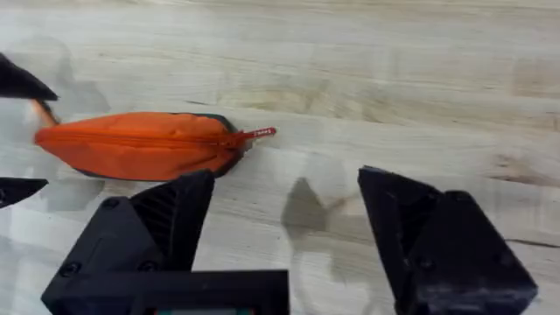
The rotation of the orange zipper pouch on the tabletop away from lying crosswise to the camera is 7°.
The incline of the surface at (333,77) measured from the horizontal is 0°.
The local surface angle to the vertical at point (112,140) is 74°.
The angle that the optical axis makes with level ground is 74°.
